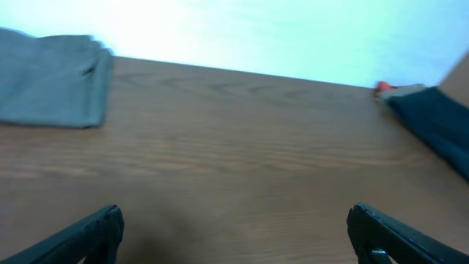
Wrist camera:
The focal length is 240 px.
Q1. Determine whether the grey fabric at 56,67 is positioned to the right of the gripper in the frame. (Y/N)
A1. N.

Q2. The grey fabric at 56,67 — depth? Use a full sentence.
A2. From the lens, the grey fabric at 56,67 is about 39.2 centimeters away.

